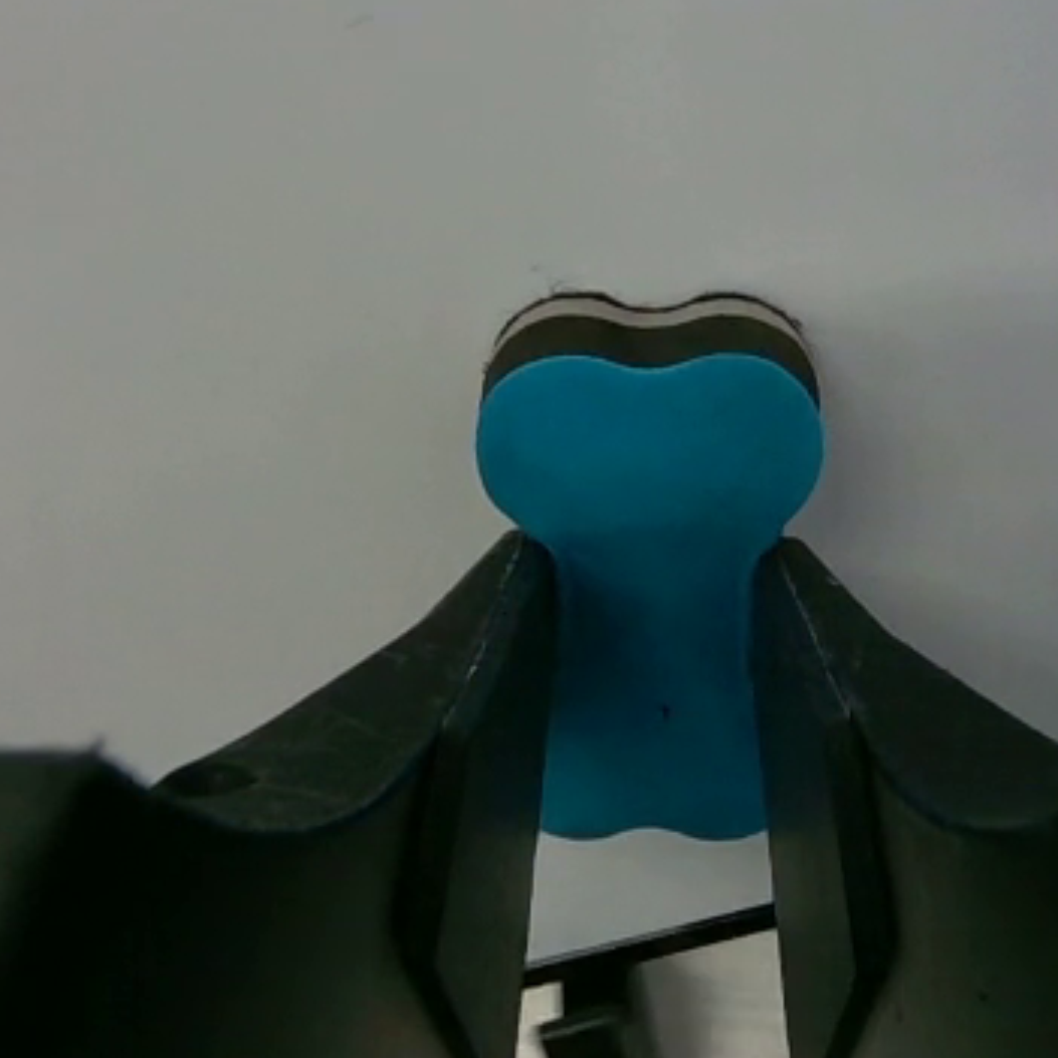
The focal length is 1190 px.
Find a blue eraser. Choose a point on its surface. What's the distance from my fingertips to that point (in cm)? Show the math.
Where the fingertips would meet: pixel (633, 543), depth ≈ 14.9 cm
Blue eraser: pixel (649, 465), depth ≈ 13.1 cm
Ahead = object depth - fingertip depth = 13.1 - 14.9 = -1.8 cm
Right of the fingertips ≈ 0.2 cm
Down from the fingertips ≈ -1.1 cm
Total distance = √(ahead² + right² + down²) = √((-1.8)² + 0.2² + (-1.1)²) = 2.1 cm
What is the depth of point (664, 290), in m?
0.155
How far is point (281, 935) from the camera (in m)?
0.051
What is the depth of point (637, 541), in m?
0.134
